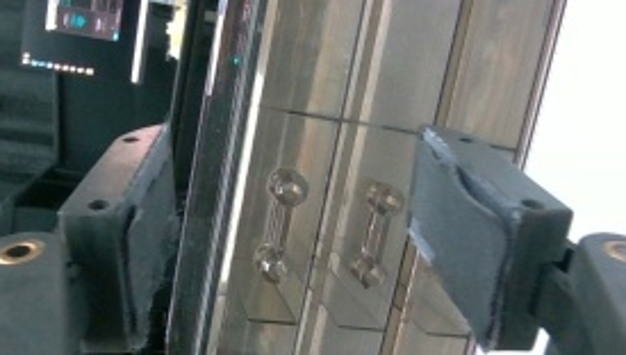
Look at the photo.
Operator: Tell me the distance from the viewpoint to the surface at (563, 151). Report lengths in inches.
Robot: 6.7 in
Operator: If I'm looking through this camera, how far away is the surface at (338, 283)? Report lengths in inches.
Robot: 6.8 in
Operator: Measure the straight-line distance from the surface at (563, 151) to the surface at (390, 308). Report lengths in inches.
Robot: 3.0 in
